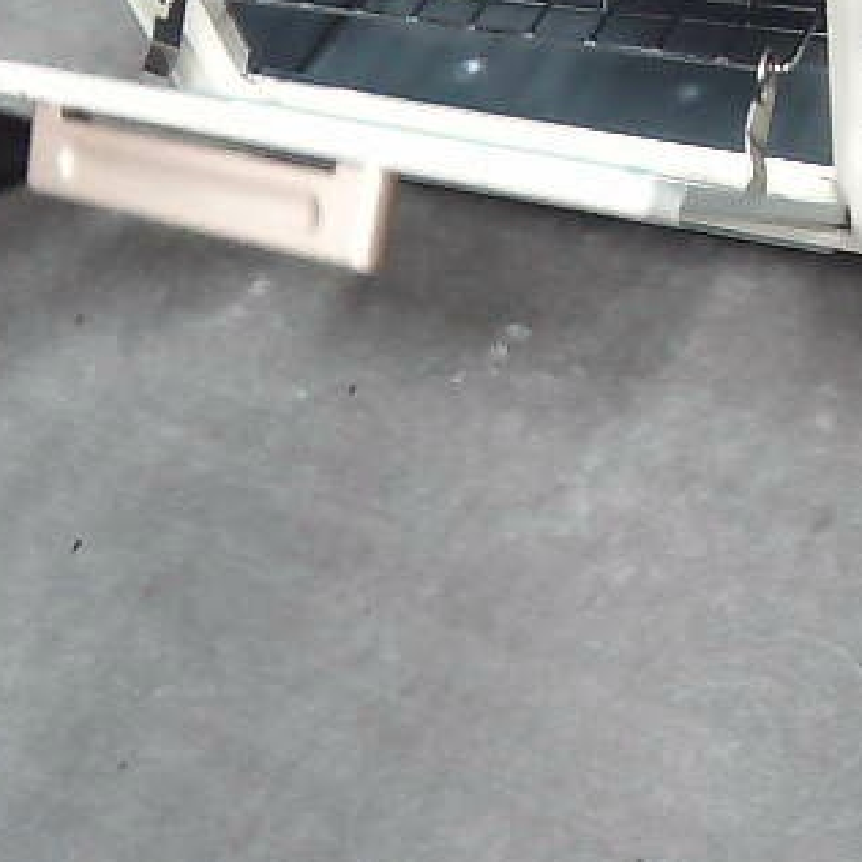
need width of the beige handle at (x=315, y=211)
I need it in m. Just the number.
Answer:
0.027
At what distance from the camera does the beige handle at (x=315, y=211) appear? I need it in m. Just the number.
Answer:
0.389
